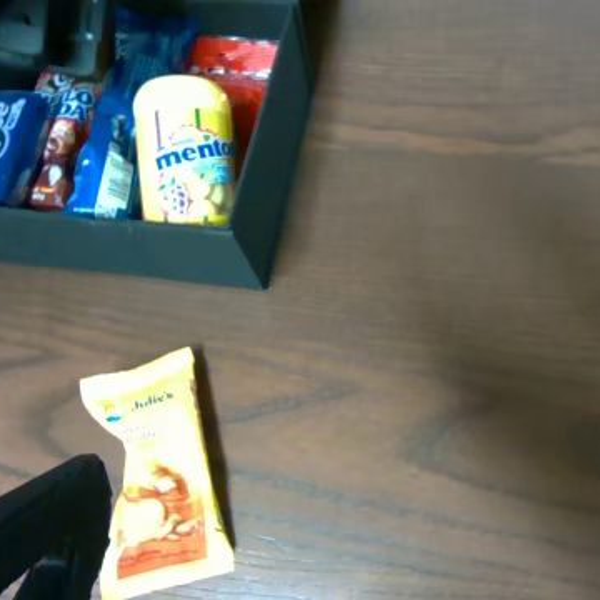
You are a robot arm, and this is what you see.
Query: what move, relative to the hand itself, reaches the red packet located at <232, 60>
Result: Left: 3.8 inches, up: 2.6 inches, forward: 13.6 inches
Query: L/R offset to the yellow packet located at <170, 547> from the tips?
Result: Left: 4.0 inches
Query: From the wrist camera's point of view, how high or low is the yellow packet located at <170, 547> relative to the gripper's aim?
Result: Down: 6.4 inches
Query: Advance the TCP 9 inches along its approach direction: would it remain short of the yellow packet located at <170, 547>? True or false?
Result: False
